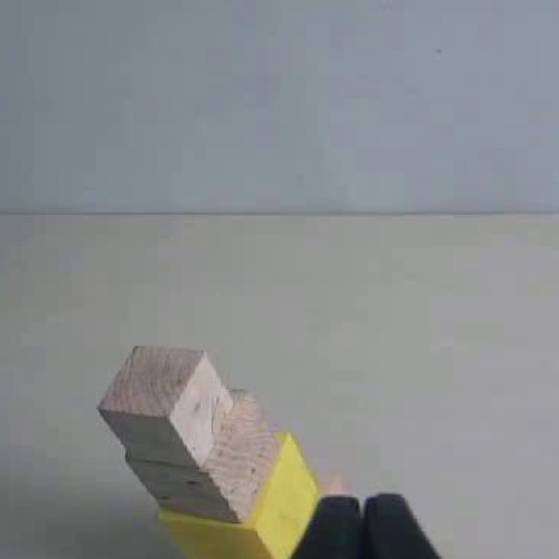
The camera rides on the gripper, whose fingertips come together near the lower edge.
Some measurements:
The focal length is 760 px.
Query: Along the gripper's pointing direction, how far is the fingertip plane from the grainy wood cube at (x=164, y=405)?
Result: 198 mm
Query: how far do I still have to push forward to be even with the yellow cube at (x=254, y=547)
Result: 235 mm
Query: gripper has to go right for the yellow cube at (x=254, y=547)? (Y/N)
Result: N
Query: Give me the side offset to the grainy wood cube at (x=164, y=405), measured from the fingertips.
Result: Left 81 mm
